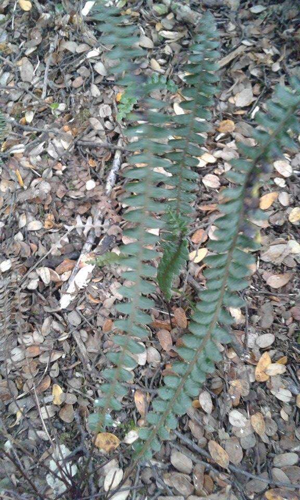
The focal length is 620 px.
Q: 0.4 meters: is the dark green foliage at (172, 253) farther than that from the camera?
A: Yes
Q: From where this photo was taken, how far away is the point at (100, 352)? Tell me briefly.
A: It's 0.670 meters away.
Q: How far does the brown dead leaf at (262, 367) lie from the point of view of this shot? Tell me briefly.
A: Roughly 0.650 meters.
Q: For this photo, is the fern frond at (188, 147) or the bare stick at (47, 67) closer to the camera? Tell me briefly.
A: That would be the fern frond.
Q: Straight-line distance, the bare stick at (47, 67) to the dark green foliage at (172, 253)? Tell me briefly.
A: It comes to 0.370 meters.
Q: Need depth of the point at (88, 388) from the camera. Tell me briefly.
A: 0.658 meters or so.
